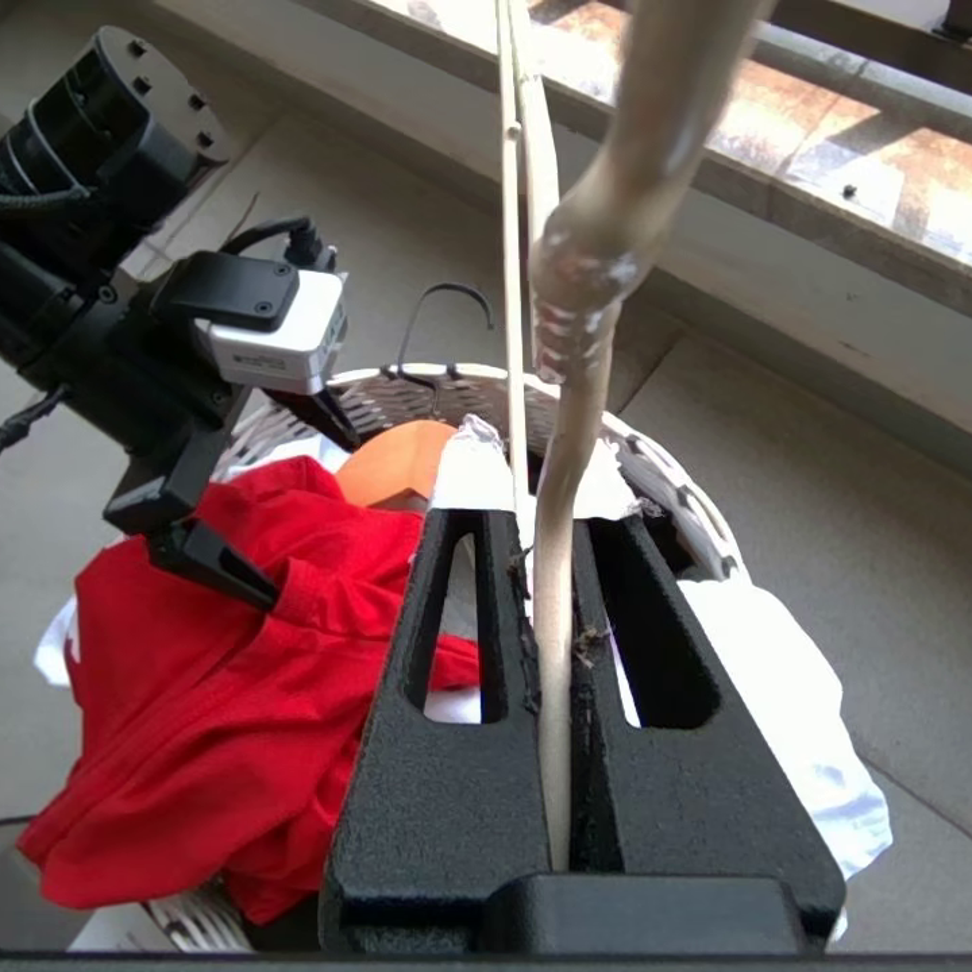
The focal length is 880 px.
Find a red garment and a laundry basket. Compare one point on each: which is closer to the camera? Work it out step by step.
Red garment: pixel (222, 686), depth: about 38.0 cm
Laundry basket: pixel (389, 396), depth: about 51.7 cm
Compare the depths: 38.0 < 51.7
Closer to the camera: red garment
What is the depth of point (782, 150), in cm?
53.5
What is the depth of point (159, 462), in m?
0.33
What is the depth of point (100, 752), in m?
0.39
